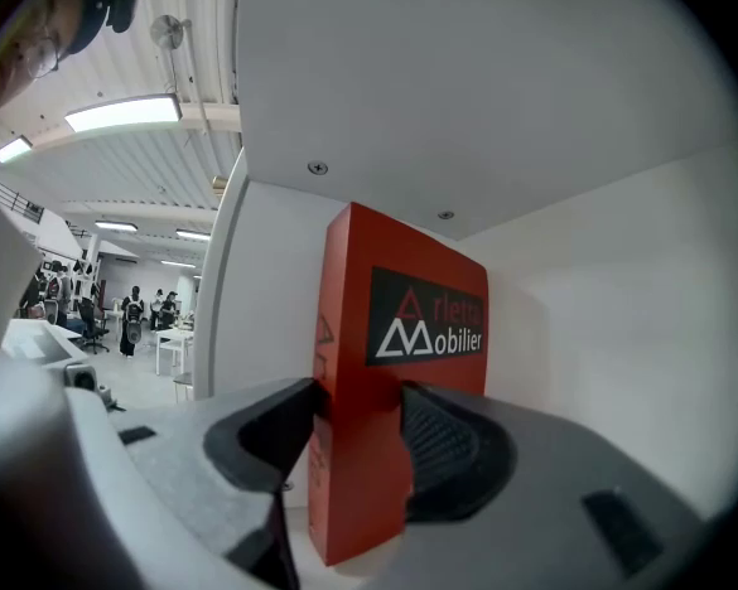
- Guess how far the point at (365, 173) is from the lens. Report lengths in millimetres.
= 130
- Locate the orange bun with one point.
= Not in this picture.
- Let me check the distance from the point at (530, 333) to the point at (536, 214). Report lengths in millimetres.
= 108
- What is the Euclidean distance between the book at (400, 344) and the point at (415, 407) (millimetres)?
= 37
